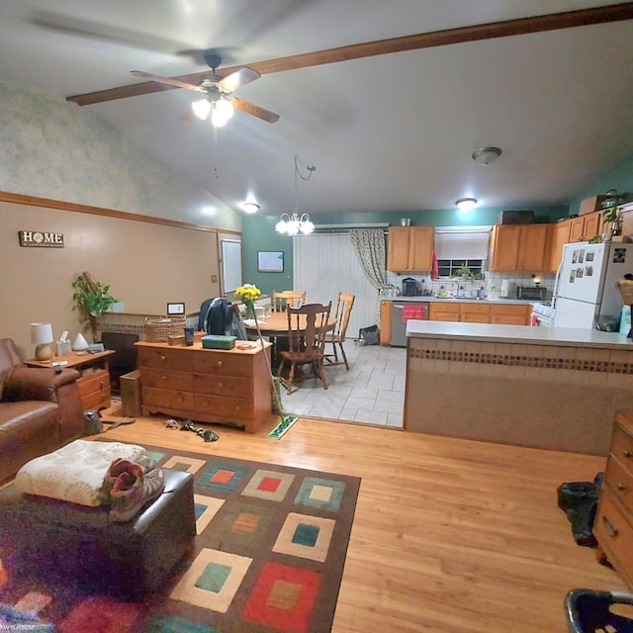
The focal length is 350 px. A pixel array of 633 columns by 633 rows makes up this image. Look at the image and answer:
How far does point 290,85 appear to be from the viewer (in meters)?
3.09

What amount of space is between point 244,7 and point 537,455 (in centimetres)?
364

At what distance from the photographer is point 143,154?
14.6ft

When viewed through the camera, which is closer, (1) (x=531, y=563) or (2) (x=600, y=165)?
(1) (x=531, y=563)

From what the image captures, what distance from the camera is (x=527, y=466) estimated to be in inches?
97.3

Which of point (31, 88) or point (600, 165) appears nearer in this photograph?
point (31, 88)

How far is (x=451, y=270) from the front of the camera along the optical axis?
6039 mm

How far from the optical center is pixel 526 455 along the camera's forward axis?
261cm

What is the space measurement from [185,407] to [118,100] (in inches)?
122

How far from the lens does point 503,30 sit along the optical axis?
2334 mm

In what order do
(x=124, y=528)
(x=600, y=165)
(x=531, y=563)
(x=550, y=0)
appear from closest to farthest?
1. (x=124, y=528)
2. (x=531, y=563)
3. (x=550, y=0)
4. (x=600, y=165)

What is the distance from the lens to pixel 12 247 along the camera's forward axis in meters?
3.06

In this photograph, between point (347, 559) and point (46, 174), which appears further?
point (46, 174)

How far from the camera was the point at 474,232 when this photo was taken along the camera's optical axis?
19.0ft

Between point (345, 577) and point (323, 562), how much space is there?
12cm

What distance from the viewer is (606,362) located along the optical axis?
2.53 metres

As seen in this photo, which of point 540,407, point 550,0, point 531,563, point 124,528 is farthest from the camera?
point 540,407

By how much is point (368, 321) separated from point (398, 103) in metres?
3.86

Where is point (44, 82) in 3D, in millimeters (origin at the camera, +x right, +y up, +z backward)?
(-2425, 2082, -3104)

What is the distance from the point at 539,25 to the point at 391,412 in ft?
10.1

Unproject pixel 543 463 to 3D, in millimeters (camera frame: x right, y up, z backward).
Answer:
(1630, -1055, -2504)

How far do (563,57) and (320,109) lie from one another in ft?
6.42

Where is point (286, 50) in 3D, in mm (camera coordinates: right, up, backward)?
(-226, 1993, -2617)
